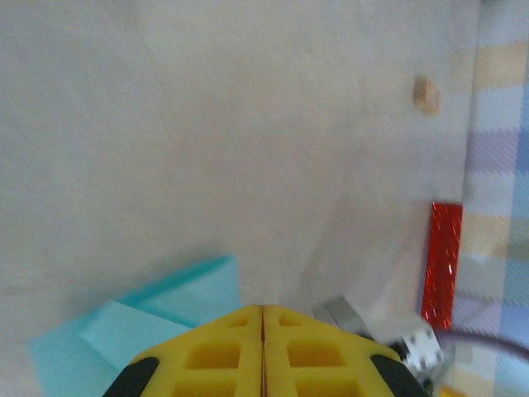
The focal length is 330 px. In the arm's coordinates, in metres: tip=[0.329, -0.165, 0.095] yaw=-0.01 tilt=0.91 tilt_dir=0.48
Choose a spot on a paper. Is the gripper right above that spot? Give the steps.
Paper: pixel (150, 318)
Going straight down, the gripper lands at: (129, 270)
Error right in the picture ≈ 0.006 m
Error up in the picture ≈ -0.022 m
Picture right, in the arm's axes = (cos(yaw), sin(yaw)) = (cos(-0.01), sin(-0.01)) = (1.000, -0.010)
Picture up, in the arm's axes = (-sin(yaw), cos(yaw)) = (0.010, 1.000)
Move = error right × picture right + error up × picture up = 0.006 × (1.000, -0.010) + (-0.022) × (0.010, 1.000) = (0.006, -0.022) m
Goal = tip + move = (0.329, -0.165) + (0.006, -0.022) = (0.335, -0.187) m
Length of the move = √(0.006² + (-0.022)²) = 0.023 m
Lined up (within 0.02 m)? 0.023 ≥ 0.02, so no
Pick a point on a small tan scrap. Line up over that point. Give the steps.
Small tan scrap: pixel (427, 94)
Going straight down, the gripper lands at: (129, 270)
Error right in the picture ≈ 0.368 m
Error up in the picture ≈ 0.139 m
Picture right, in the arm's axes = (cos(yaw), sin(yaw)) = (cos(-0.01), sin(-0.01)) = (1.000, -0.010)
Picture up, in the arm's axes = (-sin(yaw), cos(yaw)) = (0.010, 1.000)
Move = error right × picture right + error up × picture up = 0.368 × (1.000, -0.010) + 0.139 × (0.010, 1.000) = (0.369, 0.135) m
Goal = tip + move = (0.329, -0.165) + (0.369, 0.135) = (0.698, -0.030) m
Length of the move = √(0.369² + 0.135²) = 0.393 m
Lined up before the move (within 0.02 m)? 0.393 ≥ 0.02, so no
